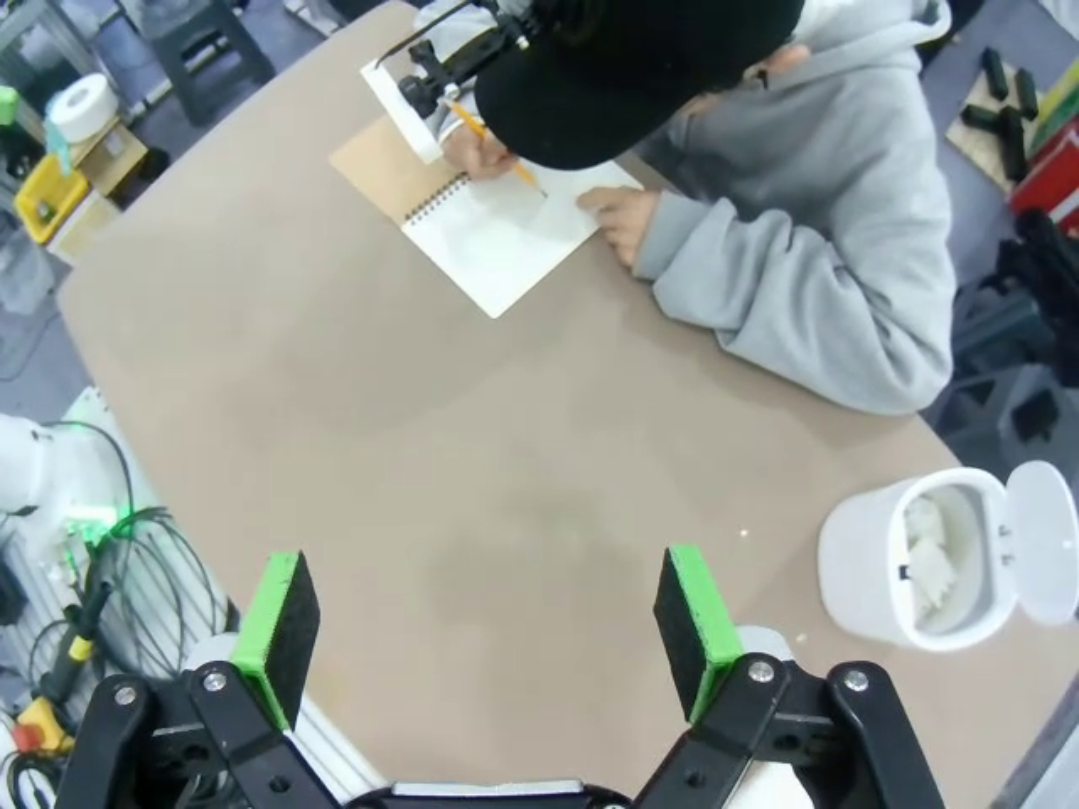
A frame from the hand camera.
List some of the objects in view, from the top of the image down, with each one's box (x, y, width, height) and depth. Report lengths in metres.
- black cap: [475, 0, 329, 170]; 0.347 m
- dark gray stool: [143, 0, 132, 125]; 1.364 m
- white tape roll: [47, 74, 71, 69]; 1.257 m
- spiral notebook: [330, 118, 309, 201]; 0.580 m
- yellow plastic container: [15, 153, 74, 91]; 1.488 m
- dark gray stool: [953, 285, 102, 96]; 1.194 m
- dark gray stool: [924, 364, 155, 125]; 1.002 m
- white trash bin: [818, 462, 261, 190]; 0.361 m

